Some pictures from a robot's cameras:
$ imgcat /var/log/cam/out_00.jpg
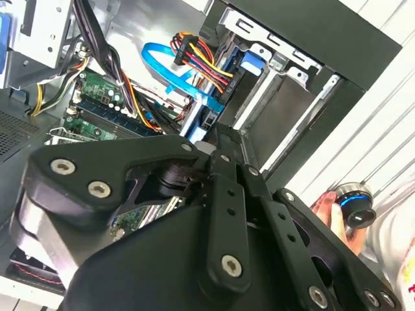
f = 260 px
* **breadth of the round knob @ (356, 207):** 54 millimeters
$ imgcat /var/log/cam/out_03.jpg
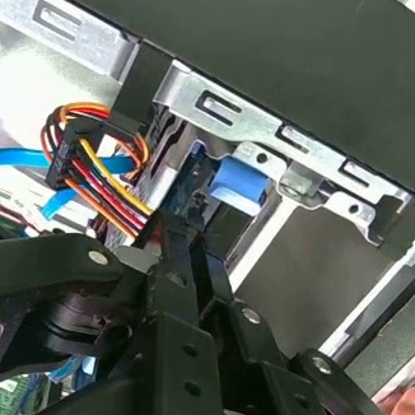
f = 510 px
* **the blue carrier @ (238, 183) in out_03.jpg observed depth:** 159 millimeters
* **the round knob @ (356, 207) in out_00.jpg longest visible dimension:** 78 millimeters
